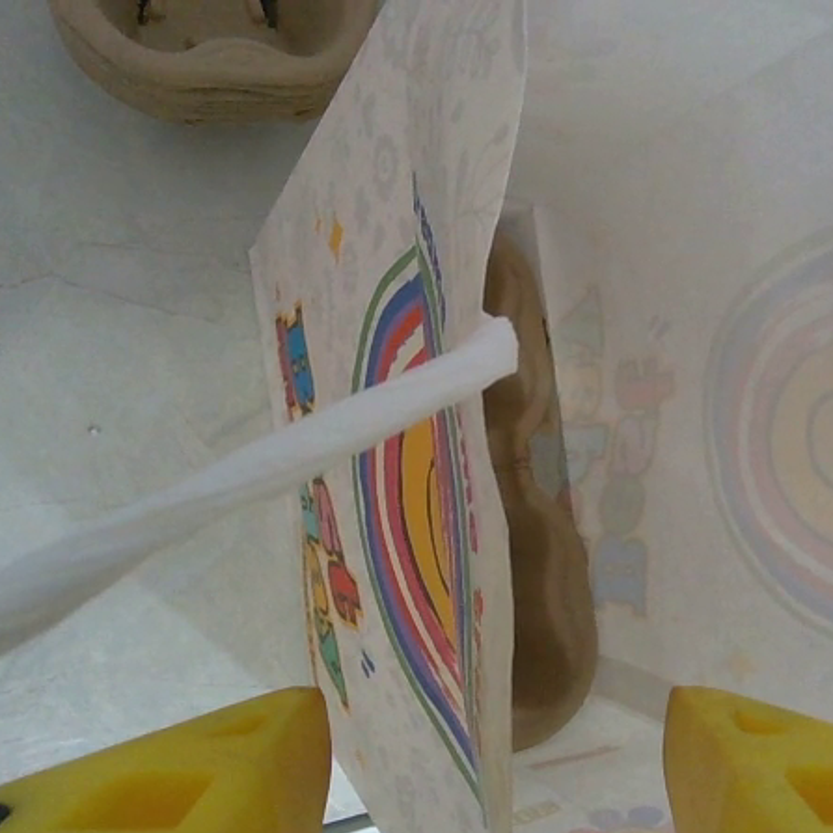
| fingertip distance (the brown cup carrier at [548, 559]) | 211 millimetres |
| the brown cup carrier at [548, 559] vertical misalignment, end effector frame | down 101 millimetres |
